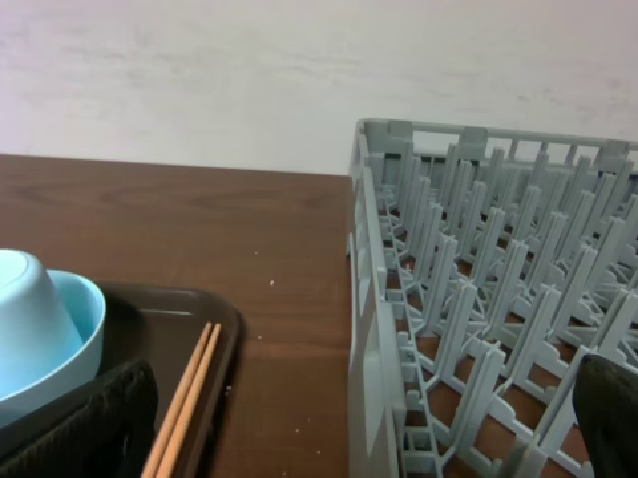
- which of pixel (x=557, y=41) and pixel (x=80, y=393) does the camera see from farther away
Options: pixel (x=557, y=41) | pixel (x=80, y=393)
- pixel (x=557, y=41)
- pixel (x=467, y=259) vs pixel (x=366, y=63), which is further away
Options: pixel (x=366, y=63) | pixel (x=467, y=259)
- pixel (x=366, y=63)
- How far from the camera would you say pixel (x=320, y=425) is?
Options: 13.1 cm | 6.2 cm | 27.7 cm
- 27.7 cm
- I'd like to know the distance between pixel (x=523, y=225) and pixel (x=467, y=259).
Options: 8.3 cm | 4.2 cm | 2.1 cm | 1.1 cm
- 8.3 cm
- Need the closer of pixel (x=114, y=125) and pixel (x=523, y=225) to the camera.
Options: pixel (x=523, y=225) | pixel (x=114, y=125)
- pixel (x=523, y=225)
